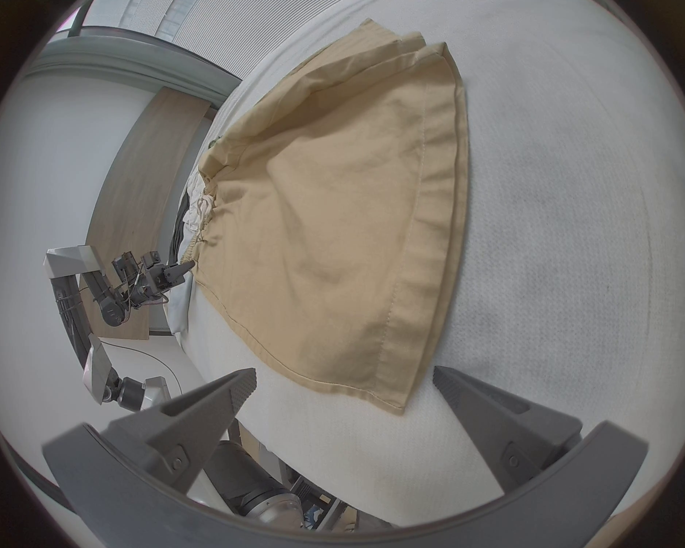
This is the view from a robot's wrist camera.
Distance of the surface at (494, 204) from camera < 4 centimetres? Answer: Nope
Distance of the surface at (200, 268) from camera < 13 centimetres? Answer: Nope
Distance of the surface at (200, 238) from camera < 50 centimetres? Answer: Yep
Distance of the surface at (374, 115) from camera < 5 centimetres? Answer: Nope
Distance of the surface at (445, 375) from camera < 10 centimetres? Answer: Yep
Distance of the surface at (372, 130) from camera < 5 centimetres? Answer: Nope
